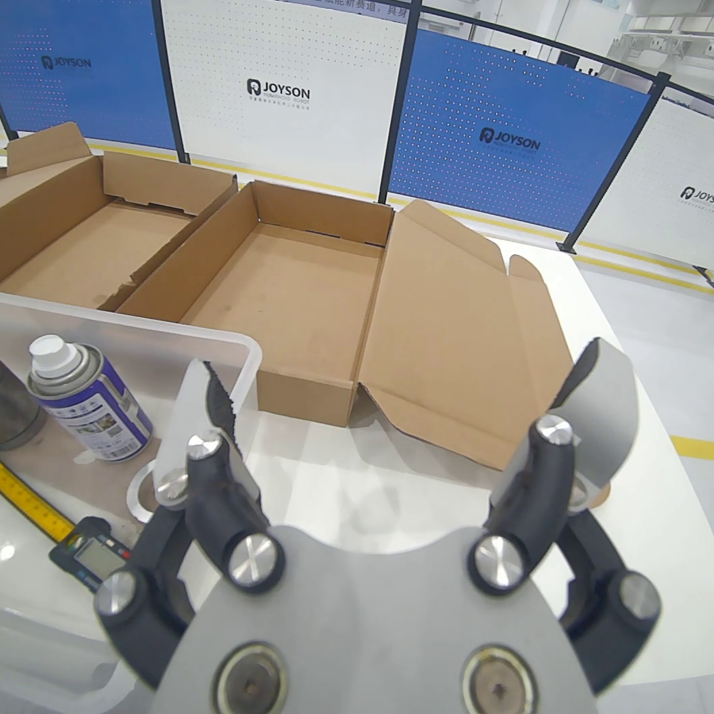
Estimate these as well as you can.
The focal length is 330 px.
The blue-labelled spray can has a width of 4.7 cm.
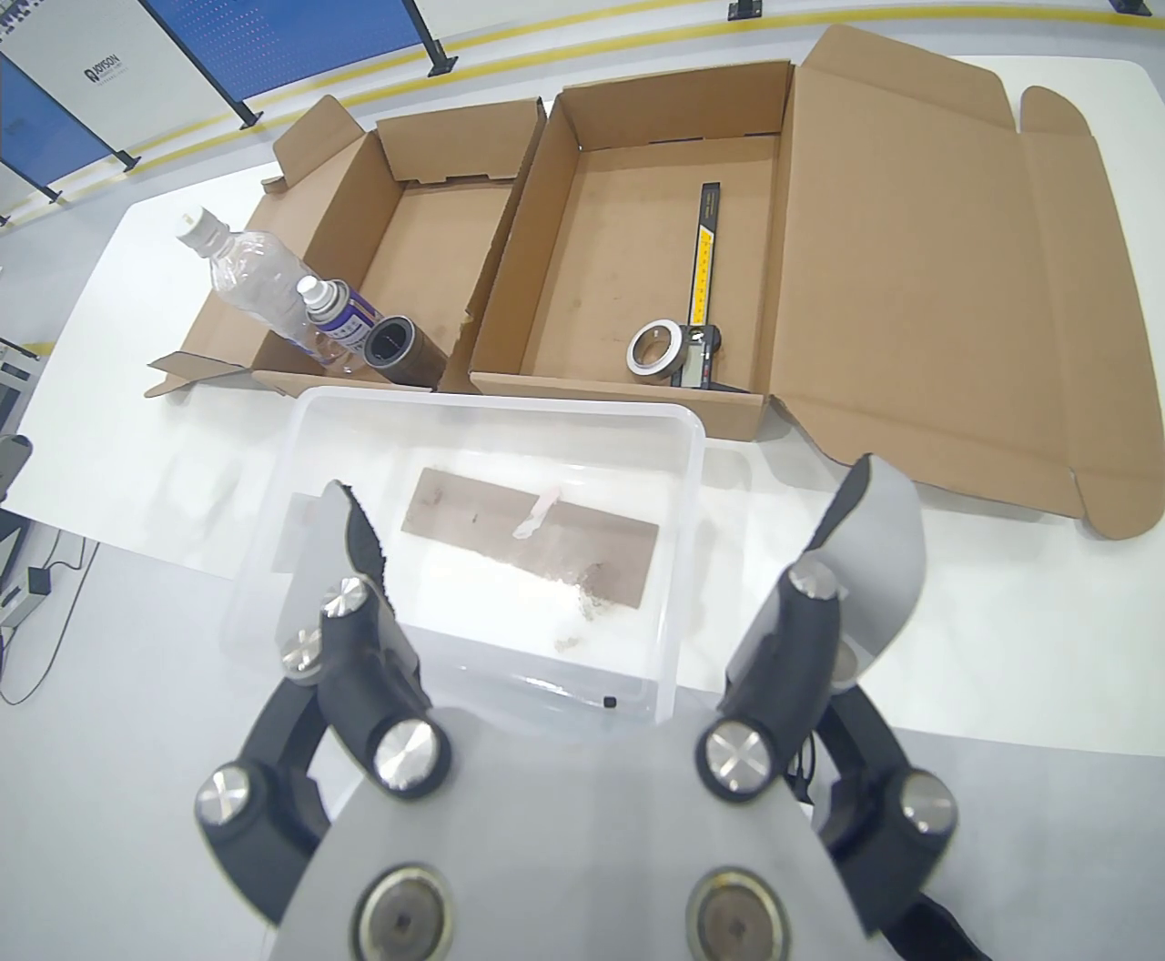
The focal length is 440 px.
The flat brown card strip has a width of 5.8 cm.
